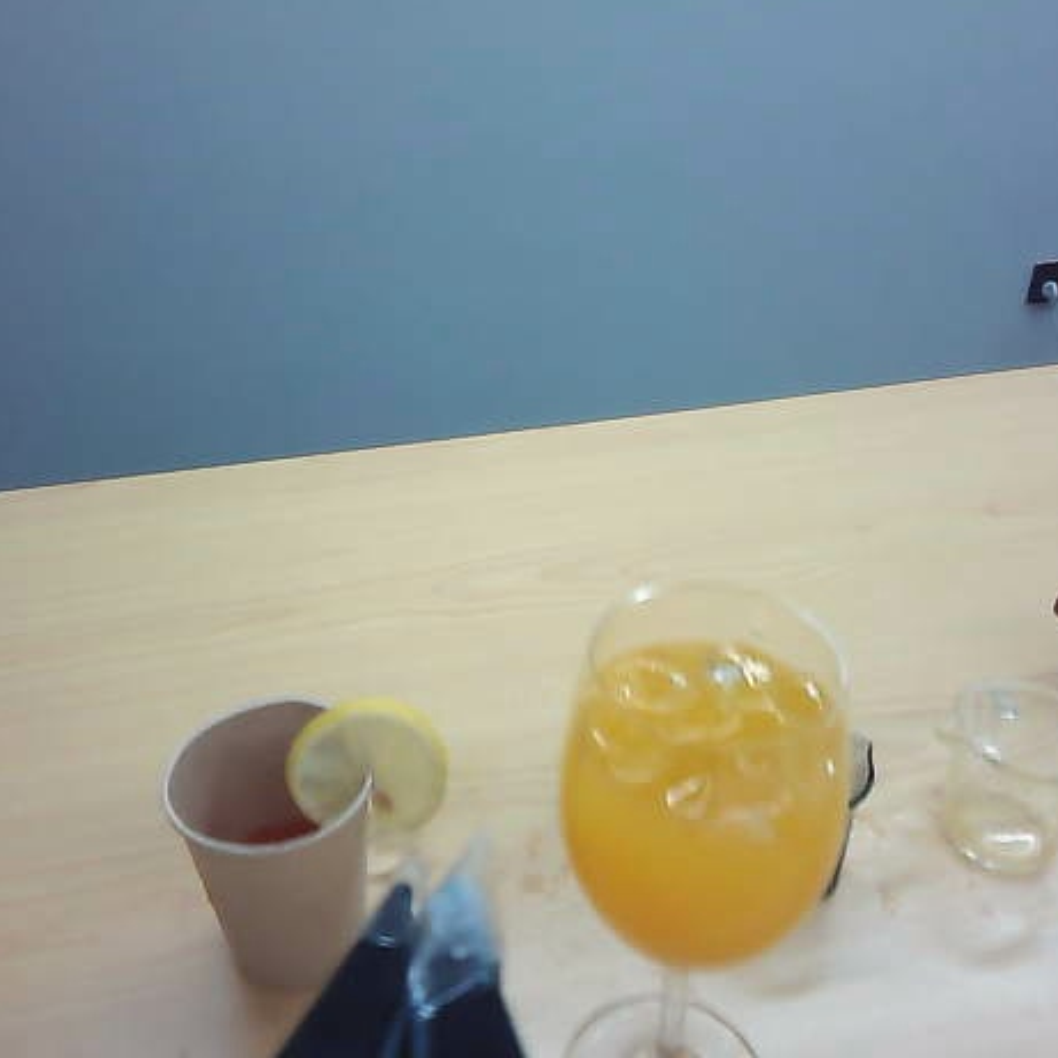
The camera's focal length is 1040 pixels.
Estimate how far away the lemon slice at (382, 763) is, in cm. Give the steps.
True size ≈ 5.8 cm
Opposite edges: (289, 754), (449, 770)
Apparent size = √((449 − 289)² + (770 − 754)²) = 161 px
Depth = focal length × true size ÷ apparent size = 1040 × 5.8 ÷ 161 = 37.5 cm
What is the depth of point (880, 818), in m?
0.473
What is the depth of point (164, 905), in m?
0.437
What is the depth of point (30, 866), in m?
0.455
